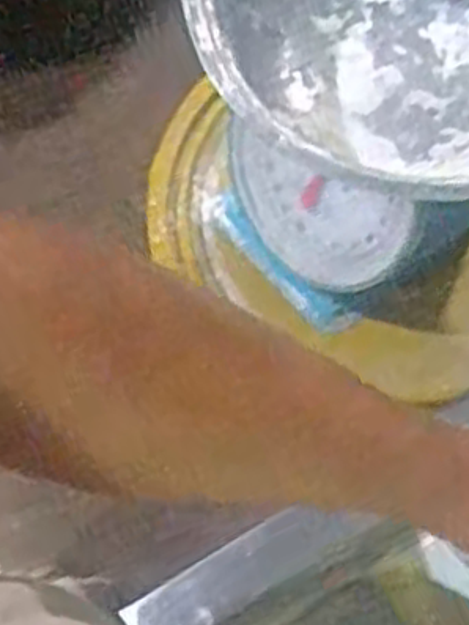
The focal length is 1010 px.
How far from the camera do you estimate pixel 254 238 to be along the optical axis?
2.986 ft

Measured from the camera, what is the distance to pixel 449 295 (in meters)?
0.913

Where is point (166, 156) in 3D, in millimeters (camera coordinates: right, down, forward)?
(-60, -141, 942)

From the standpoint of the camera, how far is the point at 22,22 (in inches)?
70.21

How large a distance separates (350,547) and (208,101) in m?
0.506

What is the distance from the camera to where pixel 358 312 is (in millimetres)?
904

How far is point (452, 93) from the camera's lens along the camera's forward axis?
0.684 meters

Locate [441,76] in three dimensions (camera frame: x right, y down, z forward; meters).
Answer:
(0.142, -0.161, 0.691)

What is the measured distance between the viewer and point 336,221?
0.848 metres

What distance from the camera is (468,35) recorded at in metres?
0.701

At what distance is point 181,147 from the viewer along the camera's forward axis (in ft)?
3.098

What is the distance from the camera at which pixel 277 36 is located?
2.299 feet

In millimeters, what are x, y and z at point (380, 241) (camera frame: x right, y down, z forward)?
(121, -58, 831)
